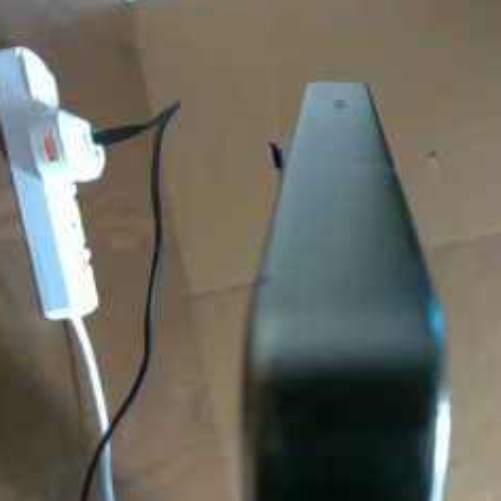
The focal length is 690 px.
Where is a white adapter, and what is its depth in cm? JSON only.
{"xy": [54, 151], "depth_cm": 50.1}
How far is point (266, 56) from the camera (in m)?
0.937
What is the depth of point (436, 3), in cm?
92.0
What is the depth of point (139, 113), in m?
0.895
